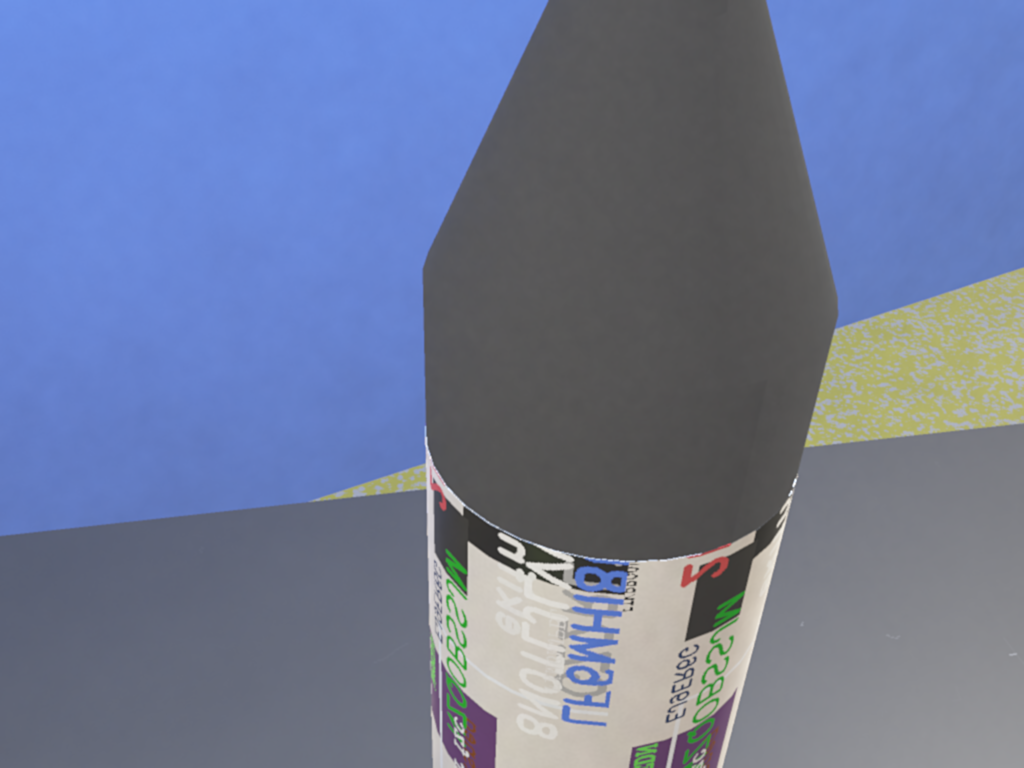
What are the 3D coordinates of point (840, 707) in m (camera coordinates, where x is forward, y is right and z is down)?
(0.331, 0.109, 0.108)

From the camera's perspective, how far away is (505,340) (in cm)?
15.9

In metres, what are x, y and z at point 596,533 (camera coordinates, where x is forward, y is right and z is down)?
(0.171, 0.014, 0.026)

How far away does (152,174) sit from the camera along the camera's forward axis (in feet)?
1.922

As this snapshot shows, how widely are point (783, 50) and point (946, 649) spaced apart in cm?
56.4

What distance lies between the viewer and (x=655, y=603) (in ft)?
0.593

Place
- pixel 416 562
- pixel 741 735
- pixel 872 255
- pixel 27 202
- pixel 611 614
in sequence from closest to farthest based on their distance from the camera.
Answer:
pixel 611 614 → pixel 741 735 → pixel 416 562 → pixel 27 202 → pixel 872 255

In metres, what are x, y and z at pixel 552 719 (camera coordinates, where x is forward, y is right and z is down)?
(0.202, 0.008, 0.068)

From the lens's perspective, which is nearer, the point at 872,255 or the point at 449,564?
the point at 449,564

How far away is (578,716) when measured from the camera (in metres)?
0.200

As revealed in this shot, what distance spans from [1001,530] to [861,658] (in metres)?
0.102

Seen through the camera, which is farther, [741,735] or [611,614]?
[741,735]

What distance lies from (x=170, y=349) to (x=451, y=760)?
47.8 cm

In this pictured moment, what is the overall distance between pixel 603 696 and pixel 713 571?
0.036 metres

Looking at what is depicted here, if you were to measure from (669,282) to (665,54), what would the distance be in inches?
1.29

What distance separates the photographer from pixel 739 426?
0.161 metres

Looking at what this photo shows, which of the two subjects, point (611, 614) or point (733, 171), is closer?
point (733, 171)

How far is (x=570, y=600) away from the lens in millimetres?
181

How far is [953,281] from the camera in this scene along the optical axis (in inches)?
42.70

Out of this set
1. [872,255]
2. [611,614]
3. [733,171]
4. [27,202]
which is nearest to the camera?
[733,171]

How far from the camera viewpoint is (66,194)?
0.567 metres

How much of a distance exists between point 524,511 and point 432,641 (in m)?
0.069

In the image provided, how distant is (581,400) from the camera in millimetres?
156
